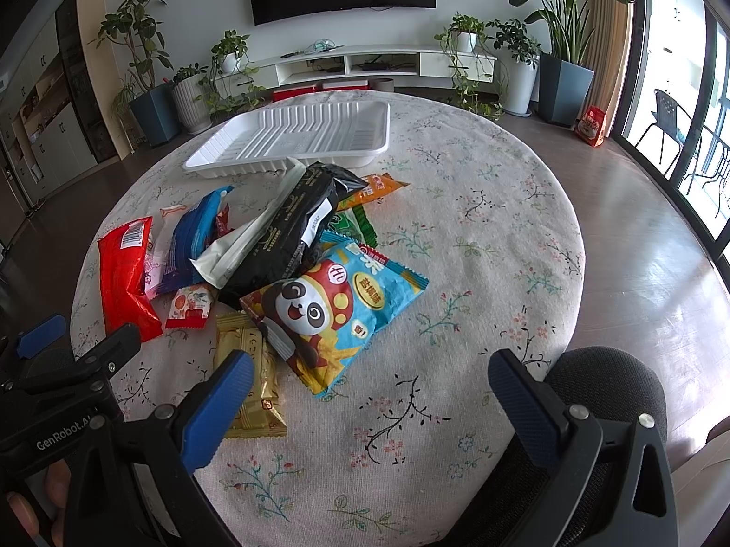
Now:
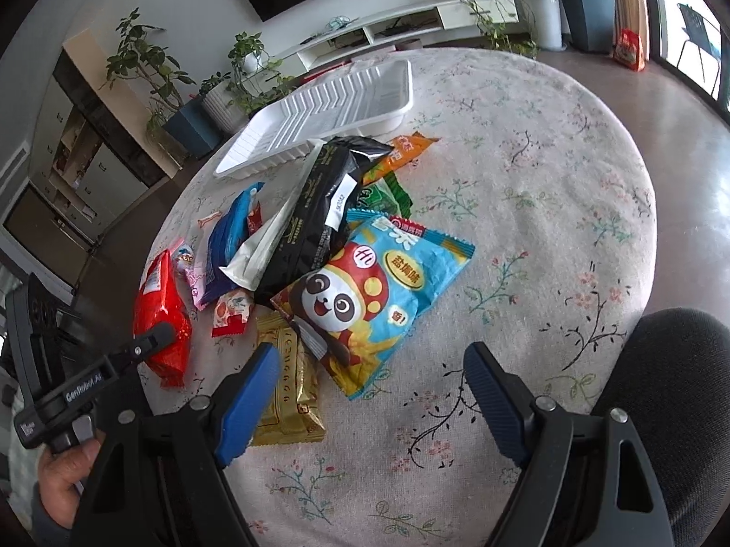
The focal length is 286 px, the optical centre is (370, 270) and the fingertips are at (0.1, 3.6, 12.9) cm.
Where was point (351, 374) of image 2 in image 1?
[317, 375]
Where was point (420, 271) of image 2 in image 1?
[382, 294]
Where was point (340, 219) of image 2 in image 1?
[313, 237]
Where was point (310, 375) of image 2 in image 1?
[273, 375]
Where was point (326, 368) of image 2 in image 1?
[292, 368]
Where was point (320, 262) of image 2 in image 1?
[292, 273]
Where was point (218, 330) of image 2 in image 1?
[173, 321]
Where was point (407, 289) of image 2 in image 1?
[369, 308]
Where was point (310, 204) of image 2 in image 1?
[290, 218]
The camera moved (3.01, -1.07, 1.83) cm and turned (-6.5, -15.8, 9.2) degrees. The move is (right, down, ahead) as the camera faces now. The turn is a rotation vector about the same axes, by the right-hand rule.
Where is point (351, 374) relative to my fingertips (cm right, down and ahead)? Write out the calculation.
In image 1: (317, 375)
Lens distortion: small
Corrected for the turn = (317, 375) rotated by (6.5, 15.8, -9.2) degrees = (411, 340)
Disparity in x = 411 - 351 = 60 px
Pixels from centre = 411 - 370 = 41 px
Depth = (focal length · move right - pixels from centre · move ahead) / disparity = (286 · 3.01 - 41 · 1.83) / 60 = (860.86 - 75.03) / 60 = 785.83 / 60 = 13.1 cm
Right of the camera ≈ -0.9 cm
Down from the camera ≈ 5.0 cm
From the fingertips = (right, down, depth) - fingertips = (-0.9, 5.0, 13.1) - (0.1, 3.6, 12.9) = (-1.0, 1.4, 0.2) cm
Between the fingers? maybe
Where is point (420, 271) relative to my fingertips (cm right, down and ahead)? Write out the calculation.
In image 1: (382, 294)
Lens distortion: small
Corrected for the turn = (382, 294) rotated by (6.5, 15.8, -9.2) degrees = (465, 253)
Disparity in x = 465 - 420 = 45 px
Pixels from centre = 465 - 370 = 95 px
Depth = (focal length · move right - pixels from centre · move ahead) / disparity = (286 · 3.01 - 95 · 1.83) / 45 = (860.86 - 173.85) / 45 = 687.01 / 45 = 15.3 cm
Right of the camera = (x - centre x) · depth / focal length = (420 - 370) · 15.3 / 286 = 2.7 cm
Down from the camera = (y - centre y) · depth / focal length = (271 - 270) · 15.3 / 286 = 0.1 cm
From the fingertips = (right, down, depth) - fingertips = (2.7, 0.1, 15.3) - (0.1, 3.6, 12.9) = (2.6, -3.5, 2.4) cm
Between the fingers? no
